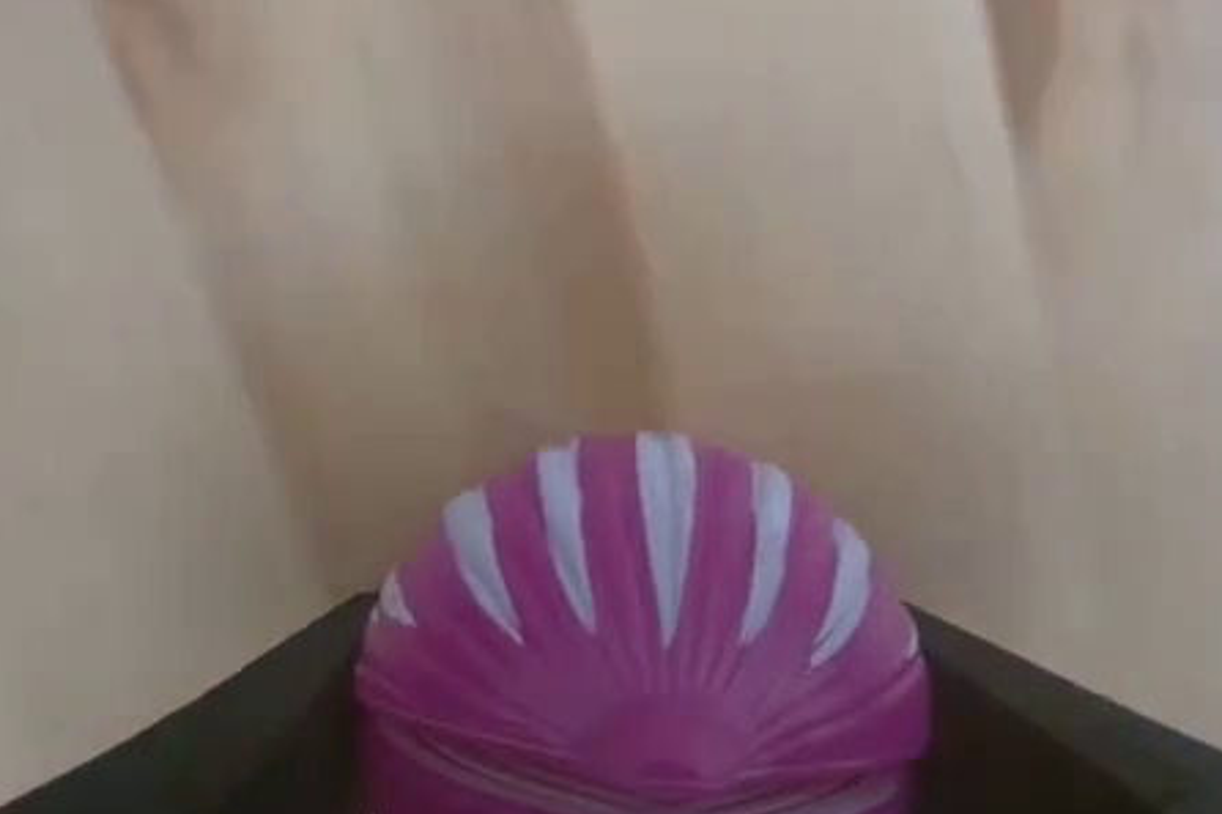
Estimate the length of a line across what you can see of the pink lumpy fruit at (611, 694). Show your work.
Actual size ≈ 5.2 cm
Opposite edges: (360, 694), (927, 694)
Size in the image = 927 - 360 = 567 px
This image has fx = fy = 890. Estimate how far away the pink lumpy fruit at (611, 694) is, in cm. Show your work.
Depth = focal length × actual size / size in the image = 890 × 5.2 / 567 = 8.2 cm
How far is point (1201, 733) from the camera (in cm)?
12.8
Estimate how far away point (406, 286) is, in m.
0.105
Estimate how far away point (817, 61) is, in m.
0.097
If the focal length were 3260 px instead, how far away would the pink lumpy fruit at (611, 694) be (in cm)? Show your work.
Depth = focal length × actual size / size in the image = 3260 × 5.2 / 567 = 29.9 cm
